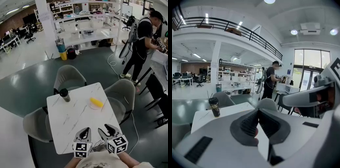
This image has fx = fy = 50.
Relative to the camera, the spot at pixel 227,78 sits at a depth of 2.04 m.
The dark lidded cup seen at 214,107 and the spot at pixel 256,52 are 2.84 m apart.
Measured from the camera, the dark lidded cup seen at 214,107 is 0.32 m away.
The spot at pixel 258,51 lies at roughly 2.44 m from the camera.
